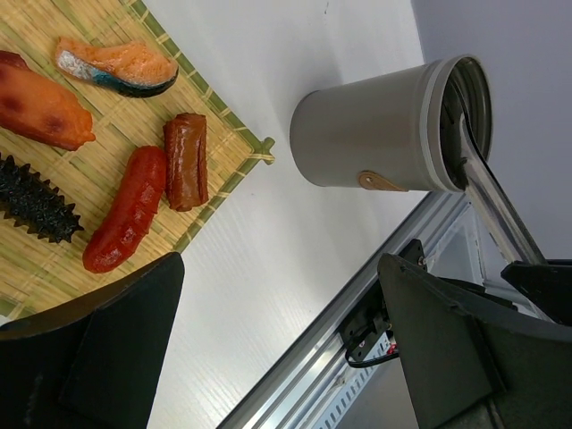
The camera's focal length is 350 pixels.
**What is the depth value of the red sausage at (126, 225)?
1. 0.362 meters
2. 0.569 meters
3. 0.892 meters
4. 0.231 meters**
4

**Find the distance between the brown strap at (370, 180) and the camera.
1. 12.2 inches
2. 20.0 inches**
1

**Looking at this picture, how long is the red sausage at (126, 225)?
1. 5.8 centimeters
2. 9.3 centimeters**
2

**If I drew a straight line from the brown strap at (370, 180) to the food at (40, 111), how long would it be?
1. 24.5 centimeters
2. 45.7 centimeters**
1

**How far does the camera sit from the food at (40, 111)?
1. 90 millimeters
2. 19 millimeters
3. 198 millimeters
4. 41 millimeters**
3

